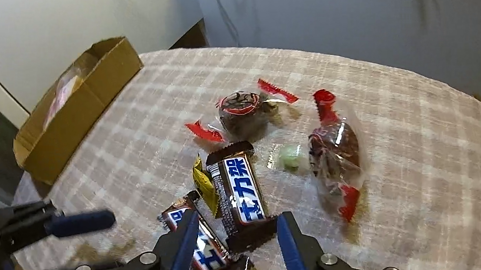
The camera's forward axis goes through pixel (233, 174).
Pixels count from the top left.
Q: What are the camera-frame x, y, z coordinates of the yellow packet, in millimetres? The axes are x right, y down, z forward.
A: (-22, 19, 159)
Q: Give the position of the blue-and-white label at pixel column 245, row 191 in the camera frame (x right, y down, z forward), in millimetres.
A: (7, 21, 149)
